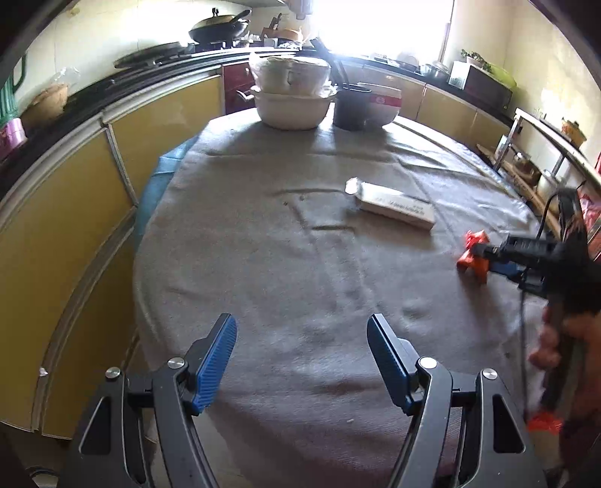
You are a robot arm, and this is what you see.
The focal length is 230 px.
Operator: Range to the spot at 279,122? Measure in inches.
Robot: Roughly 16.1 in from the viewpoint.
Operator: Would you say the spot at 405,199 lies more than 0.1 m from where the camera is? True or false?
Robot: True
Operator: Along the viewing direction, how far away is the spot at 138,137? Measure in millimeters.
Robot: Its depth is about 330 mm.
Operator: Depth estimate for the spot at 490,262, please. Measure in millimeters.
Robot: The spot at 490,262 sits about 214 mm away.
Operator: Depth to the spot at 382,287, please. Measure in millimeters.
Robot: Around 212 mm.
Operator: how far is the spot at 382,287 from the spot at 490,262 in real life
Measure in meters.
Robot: Somewhere around 0.159 m.
